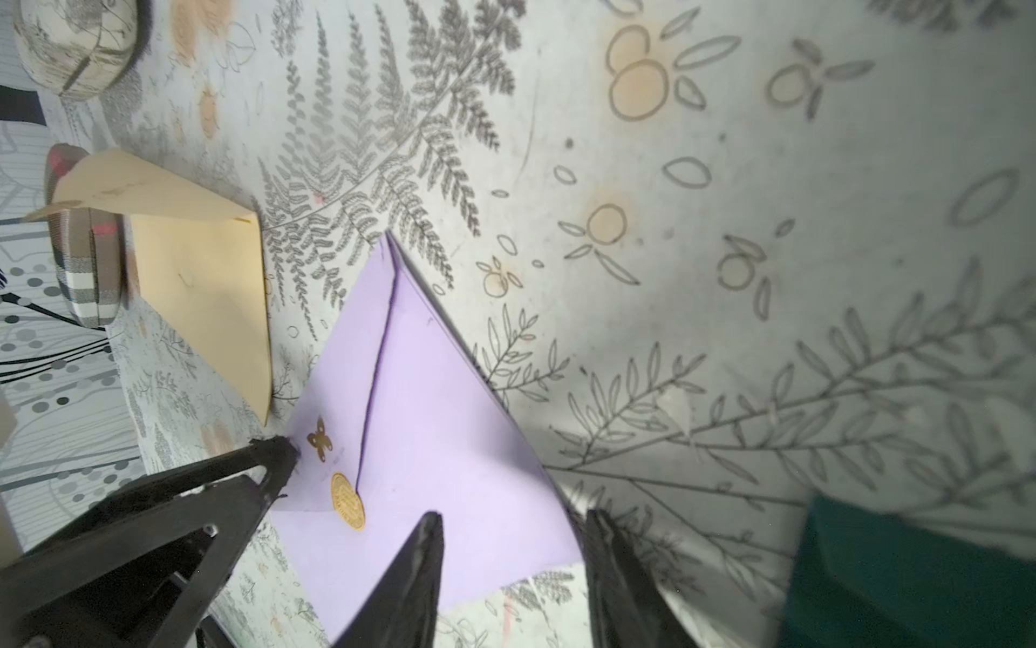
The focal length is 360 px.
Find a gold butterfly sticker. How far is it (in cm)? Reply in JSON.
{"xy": [318, 439], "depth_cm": 17.6}
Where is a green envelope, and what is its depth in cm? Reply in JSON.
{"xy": [890, 584], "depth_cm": 6.0}
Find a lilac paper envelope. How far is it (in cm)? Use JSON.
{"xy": [444, 453], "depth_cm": 12.4}
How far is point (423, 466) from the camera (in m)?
0.132
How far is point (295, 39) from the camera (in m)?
0.127
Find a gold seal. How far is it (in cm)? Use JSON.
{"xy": [347, 503], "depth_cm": 17.3}
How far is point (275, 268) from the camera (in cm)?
16.9
